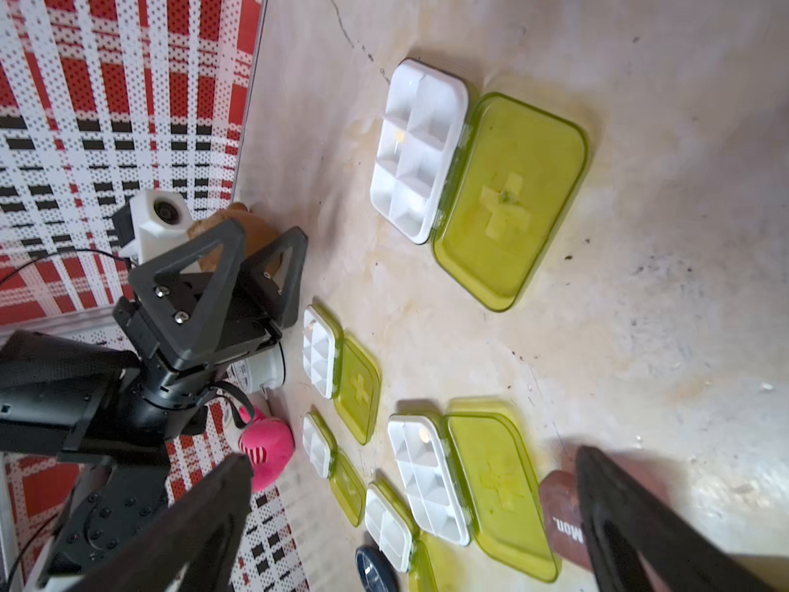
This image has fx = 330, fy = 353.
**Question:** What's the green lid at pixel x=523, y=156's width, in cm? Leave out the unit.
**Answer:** 7.0

